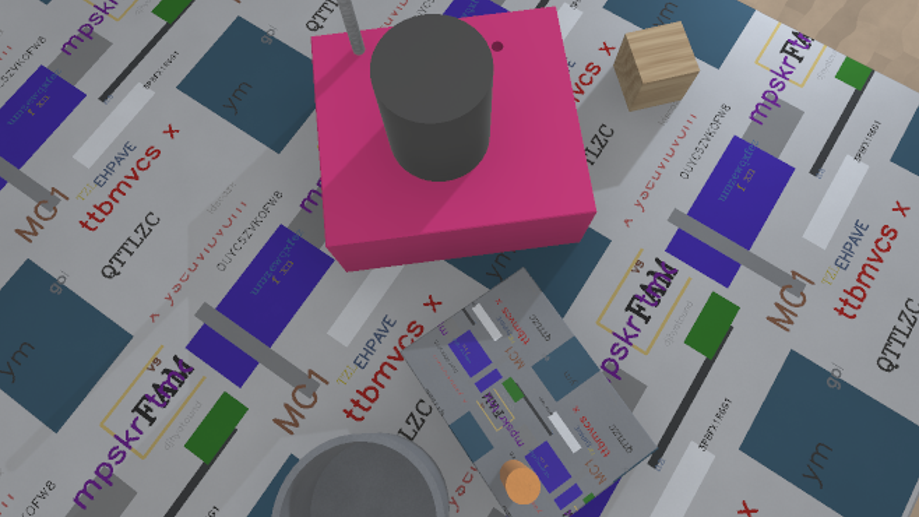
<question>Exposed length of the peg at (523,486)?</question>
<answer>4.8cm.</answer>
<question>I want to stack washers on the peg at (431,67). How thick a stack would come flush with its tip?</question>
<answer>4.9cm.</answer>
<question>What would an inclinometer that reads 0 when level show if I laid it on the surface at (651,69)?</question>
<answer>0°.</answer>
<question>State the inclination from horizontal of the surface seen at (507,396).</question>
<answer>0°.</answer>
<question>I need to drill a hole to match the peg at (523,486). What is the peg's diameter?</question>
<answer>1.1cm.</answer>
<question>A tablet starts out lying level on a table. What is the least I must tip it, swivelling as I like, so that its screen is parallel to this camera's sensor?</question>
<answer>15°.</answer>
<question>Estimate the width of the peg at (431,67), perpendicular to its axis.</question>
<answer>4.0cm.</answer>
